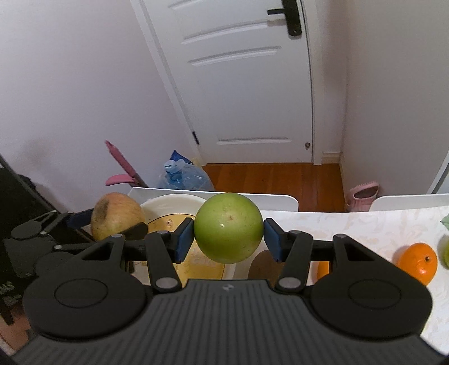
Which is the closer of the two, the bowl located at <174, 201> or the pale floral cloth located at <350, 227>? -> The pale floral cloth sits closer.
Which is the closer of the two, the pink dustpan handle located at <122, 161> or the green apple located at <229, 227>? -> The green apple sits closer.
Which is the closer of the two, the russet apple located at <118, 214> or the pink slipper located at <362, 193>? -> The russet apple sits closer.
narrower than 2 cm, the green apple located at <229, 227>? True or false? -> false
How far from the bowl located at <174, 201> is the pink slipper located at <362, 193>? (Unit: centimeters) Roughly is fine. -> Approximately 61 cm.
